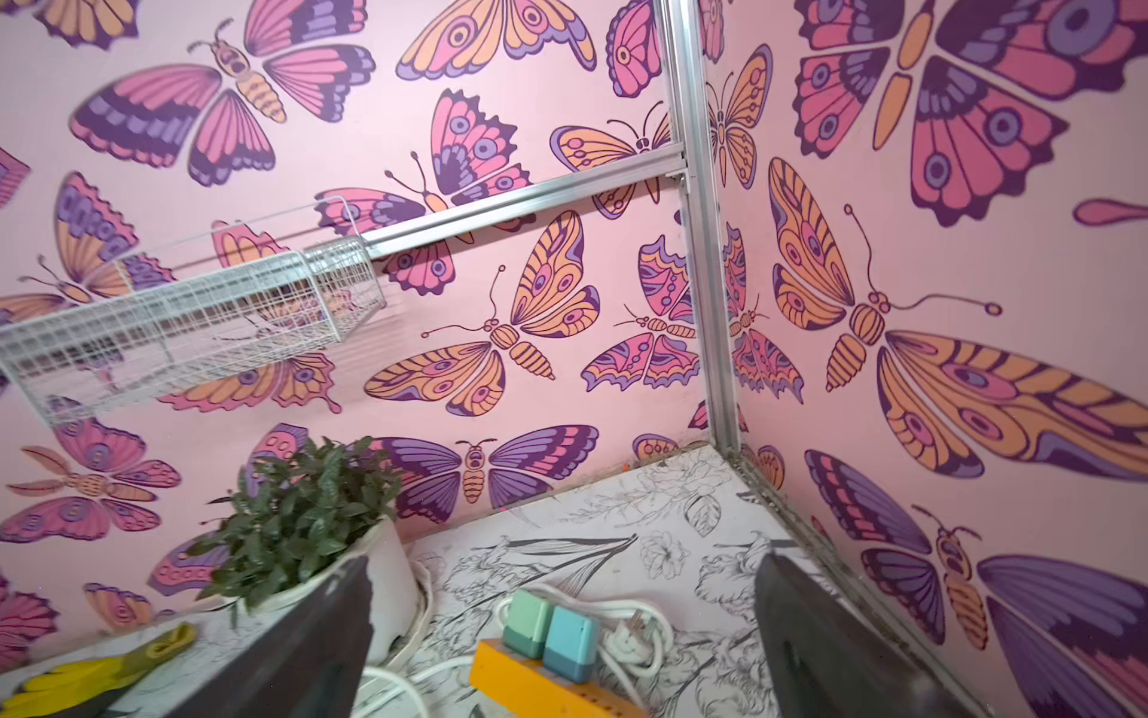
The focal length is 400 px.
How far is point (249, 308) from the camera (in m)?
0.522
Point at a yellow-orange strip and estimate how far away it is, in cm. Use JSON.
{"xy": [528, 680], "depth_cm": 34.0}
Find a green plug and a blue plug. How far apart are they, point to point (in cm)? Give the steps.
Green plug: pixel (526, 621), depth ≈ 38.9 cm
Blue plug: pixel (568, 643), depth ≈ 36.2 cm
Gap across the image ≈ 4.1 cm
Depth gap = 38.9 - 36.2 = 2.7 cm
Distance = sqrt(gap across the image^2 + depth gap^2) = sqrt(4.1^2 + 2.7^2) = 4.9 cm
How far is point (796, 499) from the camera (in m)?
0.512
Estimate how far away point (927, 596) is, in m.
0.349
